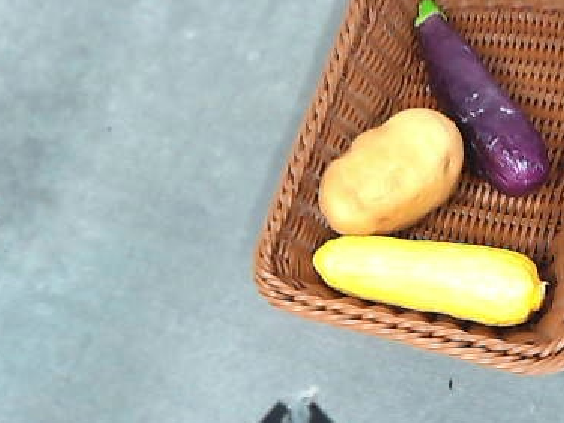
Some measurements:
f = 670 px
will need to grip the tan potato, how wide is it
Give it in mm. Return JSON. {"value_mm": 59}
Find the real distance, not the image one, between the woven brown basket at [293, 215] and the tan potato at [393, 170]. Give it in mm. Return JSON. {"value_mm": 65}
I'd like the real length of the tan potato, please. Give it in mm. Return JSON. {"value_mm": 91}
